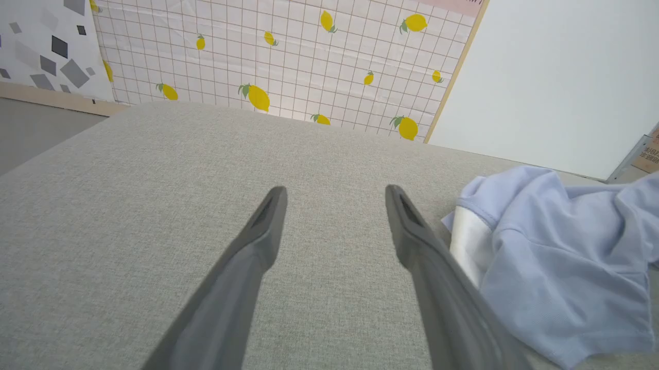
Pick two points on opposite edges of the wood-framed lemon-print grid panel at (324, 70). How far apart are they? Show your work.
Physical span: about 124.3 cm
Edges: (113, 70), (457, 70)
Span in the image = 457 - 113 = 344 px
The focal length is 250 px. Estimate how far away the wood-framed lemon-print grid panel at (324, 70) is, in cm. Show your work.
Depth = focal length * physical span / span in the image = 250 * 124.3 / 344 = 90.3 cm
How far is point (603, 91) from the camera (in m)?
1.005
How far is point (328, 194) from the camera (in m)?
0.284
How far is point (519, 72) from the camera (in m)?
0.972
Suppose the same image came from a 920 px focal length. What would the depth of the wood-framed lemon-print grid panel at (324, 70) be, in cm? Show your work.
Depth = focal length * physical span / span in the image = 920 * 124.3 / 344 = 332.4 cm
